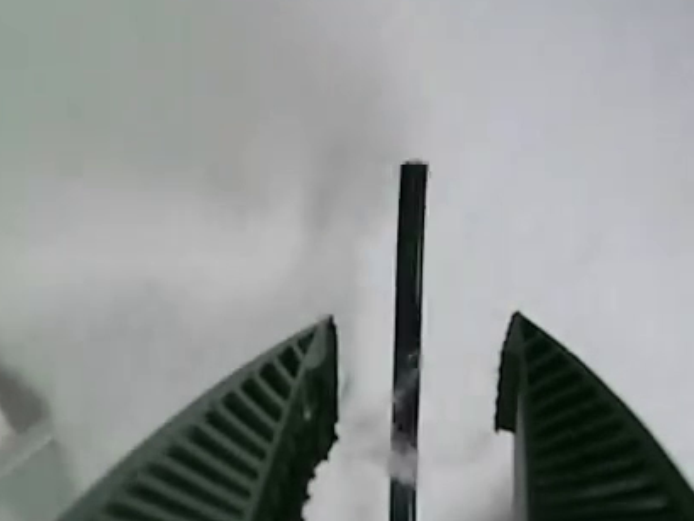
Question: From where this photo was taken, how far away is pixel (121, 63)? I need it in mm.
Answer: 133 millimeters

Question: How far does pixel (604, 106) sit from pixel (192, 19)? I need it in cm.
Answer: 7.6 centimeters

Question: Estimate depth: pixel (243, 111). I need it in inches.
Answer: 5.4 inches

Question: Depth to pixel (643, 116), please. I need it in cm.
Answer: 14.1 centimeters

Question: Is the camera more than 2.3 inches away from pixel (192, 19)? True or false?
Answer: true

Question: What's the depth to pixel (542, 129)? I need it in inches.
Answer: 5.5 inches

